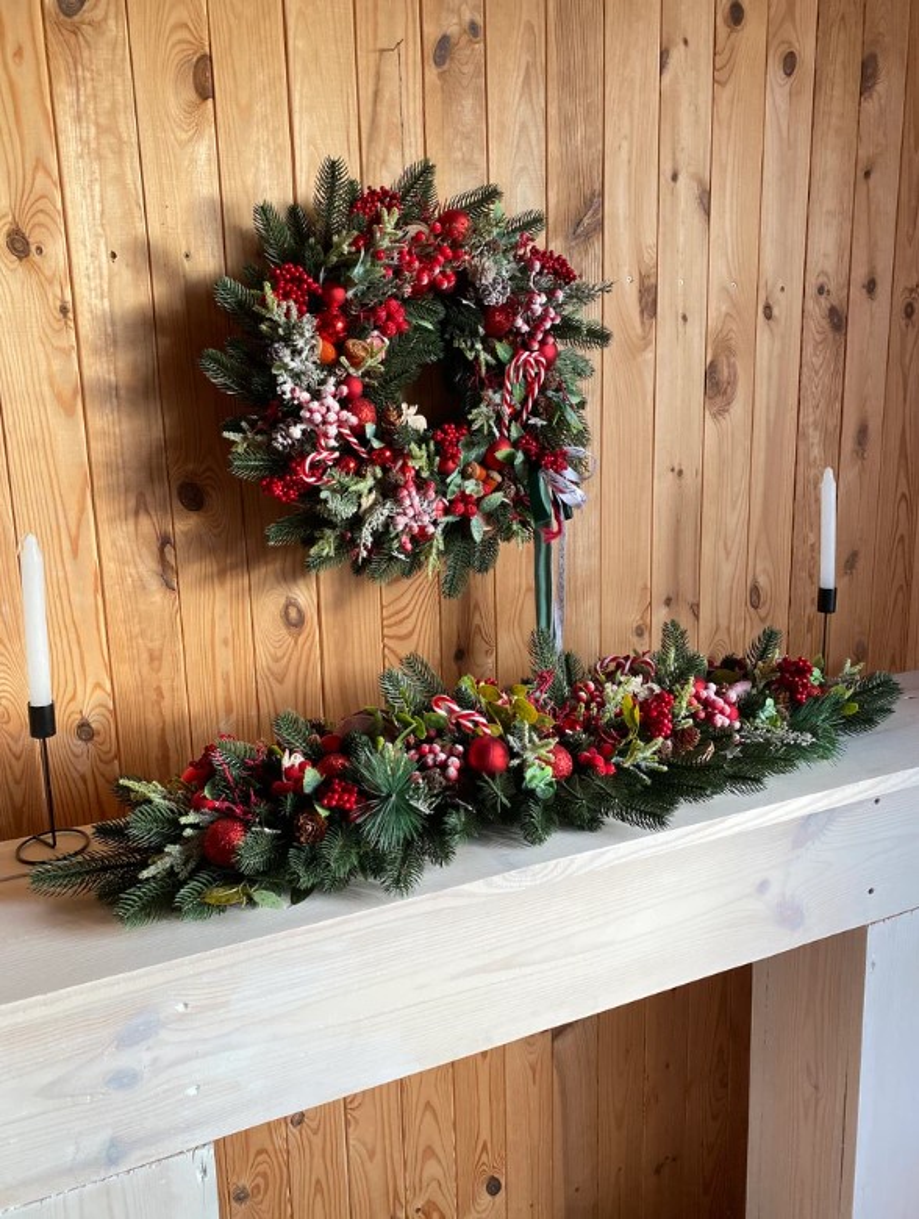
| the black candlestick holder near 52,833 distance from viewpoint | 1.6 meters |
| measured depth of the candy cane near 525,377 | 1.7 meters |
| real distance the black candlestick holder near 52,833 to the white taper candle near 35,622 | 0.2 meters |
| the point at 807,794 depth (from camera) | 1.7 meters |
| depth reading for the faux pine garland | 1.6 meters |
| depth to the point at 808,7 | 2.0 meters |
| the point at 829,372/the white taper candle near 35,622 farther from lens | the point at 829,372 |
